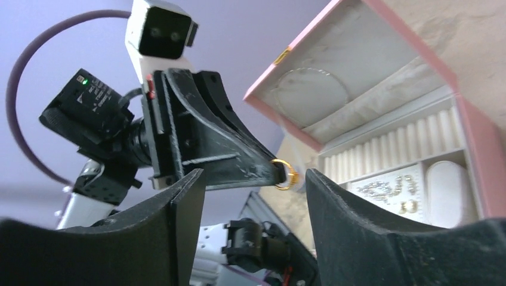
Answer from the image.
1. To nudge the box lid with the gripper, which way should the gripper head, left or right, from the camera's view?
Right
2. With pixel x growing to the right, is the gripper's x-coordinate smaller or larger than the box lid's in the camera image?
Smaller
